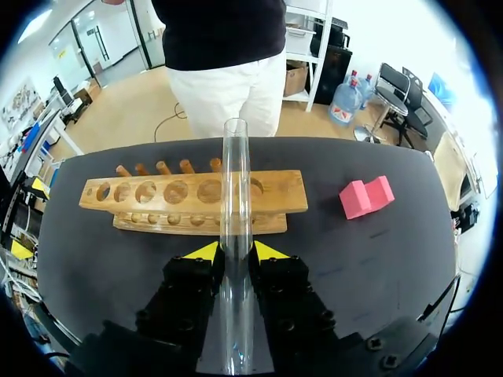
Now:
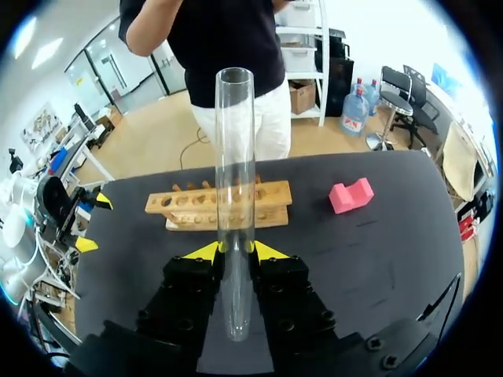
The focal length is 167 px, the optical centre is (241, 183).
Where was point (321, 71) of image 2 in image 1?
[316, 55]
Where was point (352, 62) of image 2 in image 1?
[350, 53]
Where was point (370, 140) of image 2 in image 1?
[358, 133]
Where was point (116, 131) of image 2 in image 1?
[94, 105]
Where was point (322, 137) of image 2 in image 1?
[308, 122]
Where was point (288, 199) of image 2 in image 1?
[302, 205]
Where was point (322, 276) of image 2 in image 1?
[327, 303]
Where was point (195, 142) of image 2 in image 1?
[171, 117]
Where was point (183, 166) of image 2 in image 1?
[157, 139]
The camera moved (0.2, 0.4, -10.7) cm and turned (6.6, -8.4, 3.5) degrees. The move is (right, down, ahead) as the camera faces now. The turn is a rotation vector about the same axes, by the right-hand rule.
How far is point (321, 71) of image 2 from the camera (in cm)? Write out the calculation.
Match in image 1: (316, 55)
Lens distortion: too large to triangulate
Depth by eye ≈ 109.3 cm
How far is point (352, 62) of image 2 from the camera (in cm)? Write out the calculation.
Match in image 1: (350, 53)
Lens distortion: too large to triangulate
Depth by eye ≈ 100.5 cm
